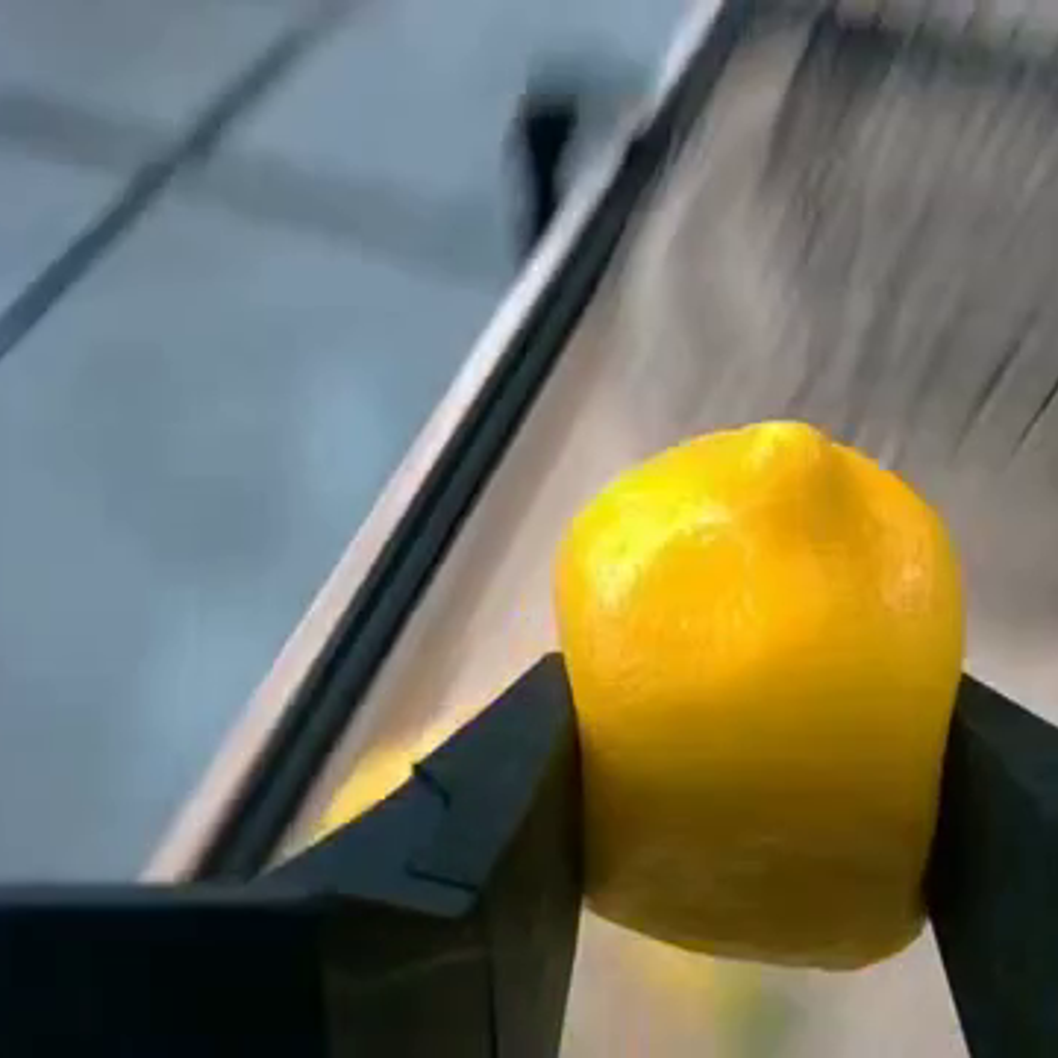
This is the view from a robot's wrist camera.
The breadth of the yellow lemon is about 0.035 m.
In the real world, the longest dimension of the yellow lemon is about 0.053 m.
